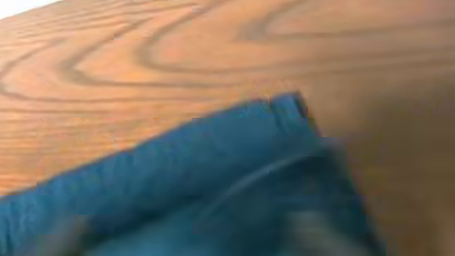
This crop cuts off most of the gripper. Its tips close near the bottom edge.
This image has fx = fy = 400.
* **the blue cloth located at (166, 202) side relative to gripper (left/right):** Left.
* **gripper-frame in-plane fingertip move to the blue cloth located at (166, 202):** Left 2 cm / down 11 cm.
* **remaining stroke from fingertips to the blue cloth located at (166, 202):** 15 cm.
